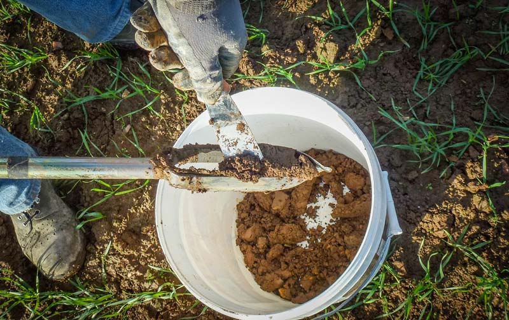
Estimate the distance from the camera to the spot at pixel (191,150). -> 71.8 centimeters.
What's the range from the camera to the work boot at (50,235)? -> Depth: 90.5 centimeters.
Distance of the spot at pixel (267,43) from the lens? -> Maybe 92.3 centimeters.
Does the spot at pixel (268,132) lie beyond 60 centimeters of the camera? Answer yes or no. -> Yes
